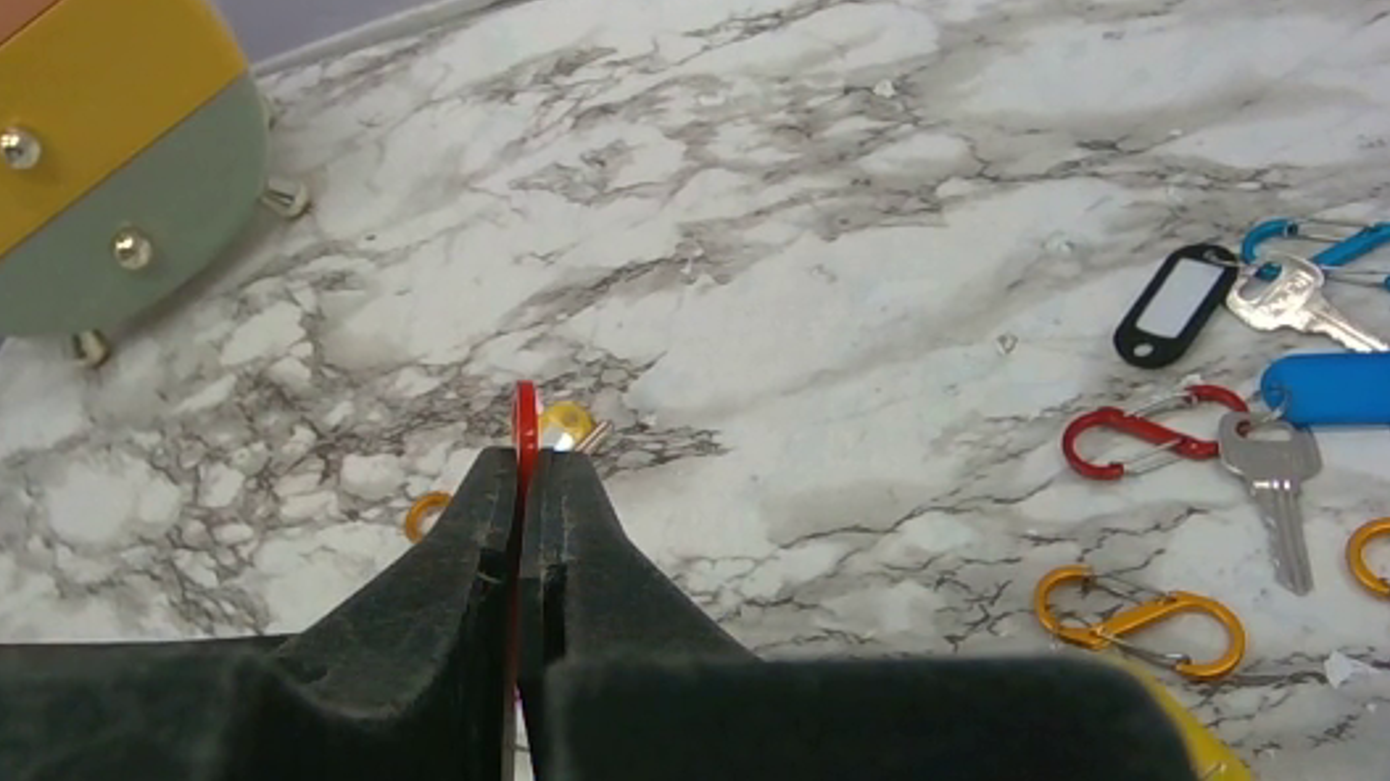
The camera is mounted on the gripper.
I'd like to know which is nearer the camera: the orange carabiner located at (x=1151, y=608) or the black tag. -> The closer one is the orange carabiner.
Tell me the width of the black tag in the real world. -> 2.1 cm, roughly.
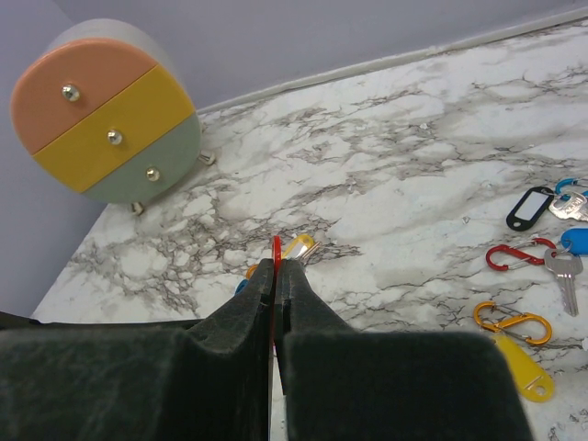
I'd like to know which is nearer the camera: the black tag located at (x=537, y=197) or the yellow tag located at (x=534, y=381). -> The closer one is the yellow tag.
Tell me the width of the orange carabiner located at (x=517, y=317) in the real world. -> 1.9 cm, roughly.
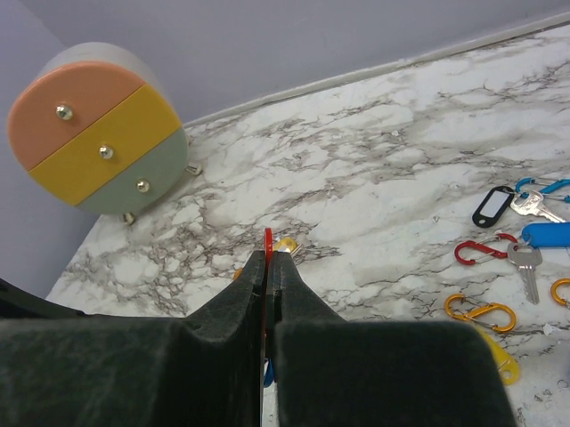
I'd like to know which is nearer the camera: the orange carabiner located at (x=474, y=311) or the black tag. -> The closer one is the orange carabiner.
